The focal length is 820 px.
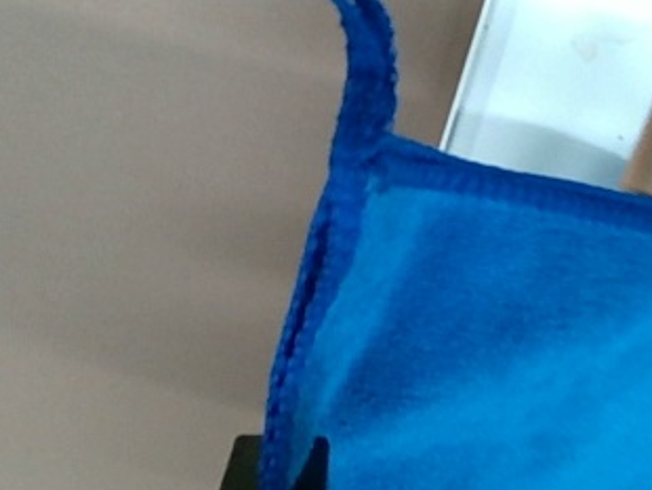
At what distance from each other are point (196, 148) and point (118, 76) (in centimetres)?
4.3

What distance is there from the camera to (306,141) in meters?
0.339

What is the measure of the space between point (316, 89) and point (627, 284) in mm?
183

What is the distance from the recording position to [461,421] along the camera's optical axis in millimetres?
205

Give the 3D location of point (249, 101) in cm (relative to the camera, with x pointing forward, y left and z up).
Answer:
(33.4, 3.2, 5.9)

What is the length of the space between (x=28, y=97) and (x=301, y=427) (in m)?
0.248

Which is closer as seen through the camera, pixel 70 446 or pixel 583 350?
pixel 583 350

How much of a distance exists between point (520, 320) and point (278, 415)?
0.072 m

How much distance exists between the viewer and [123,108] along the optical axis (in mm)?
338

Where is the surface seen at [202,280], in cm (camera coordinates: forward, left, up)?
(36.2, 5.4, -1.6)

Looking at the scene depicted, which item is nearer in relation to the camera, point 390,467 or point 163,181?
point 390,467

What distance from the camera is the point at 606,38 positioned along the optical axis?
0.310 m

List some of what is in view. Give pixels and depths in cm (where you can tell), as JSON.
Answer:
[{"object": "loose thread", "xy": [356, 13]}, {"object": "towel", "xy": [533, 350], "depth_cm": 17.0}]

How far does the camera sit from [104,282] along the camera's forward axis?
0.365 meters

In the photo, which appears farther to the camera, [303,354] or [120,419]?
[120,419]

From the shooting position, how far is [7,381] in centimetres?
38.5

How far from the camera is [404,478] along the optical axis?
0.208 meters

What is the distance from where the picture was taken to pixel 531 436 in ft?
0.593
